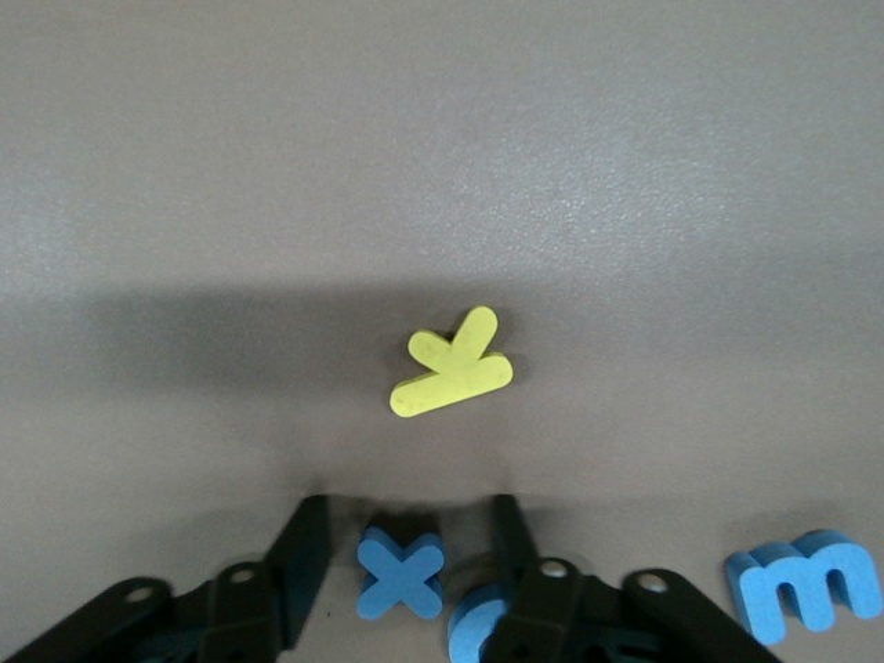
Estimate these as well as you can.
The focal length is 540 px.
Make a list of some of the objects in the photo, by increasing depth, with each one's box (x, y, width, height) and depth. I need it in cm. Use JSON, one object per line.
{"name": "yellow letter k", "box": [390, 307, 122, 110], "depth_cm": 14.0}
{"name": "blue letter m", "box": [727, 530, 156, 115], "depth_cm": 14.6}
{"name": "blue letter x", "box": [358, 528, 87, 91], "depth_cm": 14.7}

